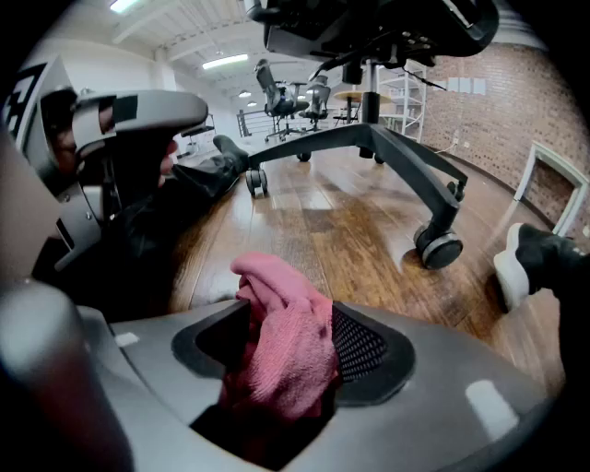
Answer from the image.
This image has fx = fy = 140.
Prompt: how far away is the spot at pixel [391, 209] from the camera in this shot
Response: 26.0 centimetres

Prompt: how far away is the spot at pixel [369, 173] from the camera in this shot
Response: 44.8 centimetres

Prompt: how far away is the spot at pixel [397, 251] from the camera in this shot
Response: 17.7 centimetres

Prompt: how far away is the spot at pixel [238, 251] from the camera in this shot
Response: 19.9 centimetres

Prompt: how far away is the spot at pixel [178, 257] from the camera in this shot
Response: 19.2 centimetres

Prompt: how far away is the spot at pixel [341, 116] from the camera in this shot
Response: 231.8 centimetres

